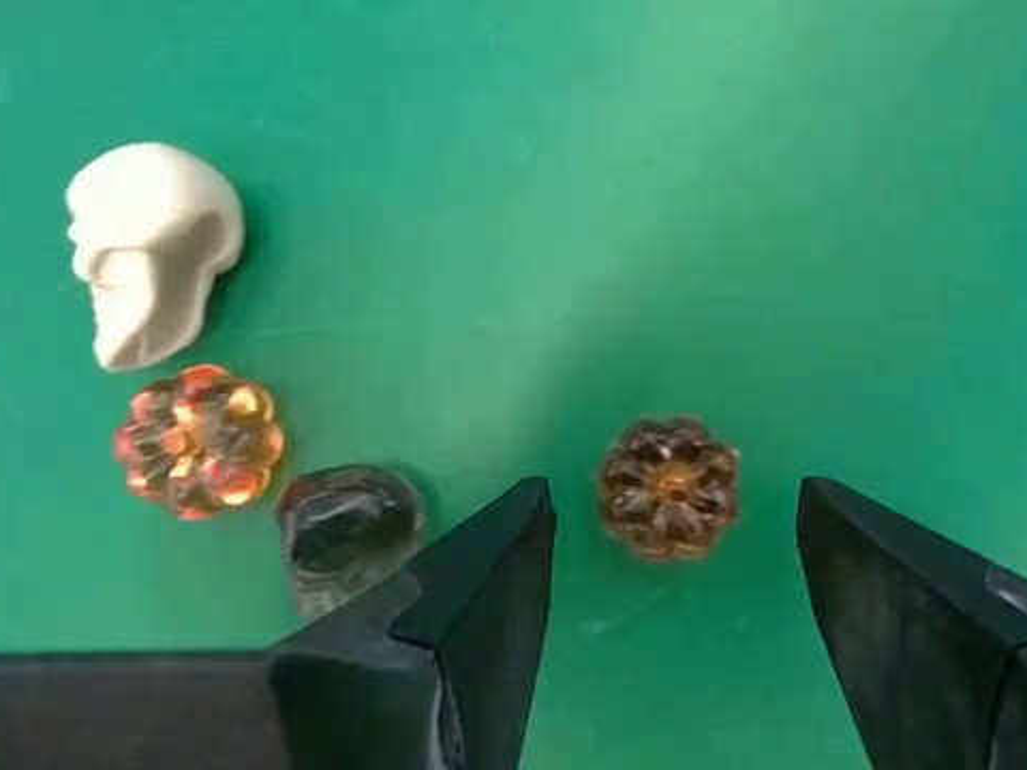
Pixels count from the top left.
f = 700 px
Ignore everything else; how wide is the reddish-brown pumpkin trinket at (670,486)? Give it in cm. about 2.2 centimeters
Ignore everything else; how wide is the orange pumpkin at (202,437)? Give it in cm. about 2.4 centimeters
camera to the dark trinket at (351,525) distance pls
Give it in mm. about 103 millimeters
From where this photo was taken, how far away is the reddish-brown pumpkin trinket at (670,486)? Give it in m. about 0.107 meters
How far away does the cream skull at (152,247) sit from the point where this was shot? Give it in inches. about 3.7 inches
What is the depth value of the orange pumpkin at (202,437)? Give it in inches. about 4.0 inches
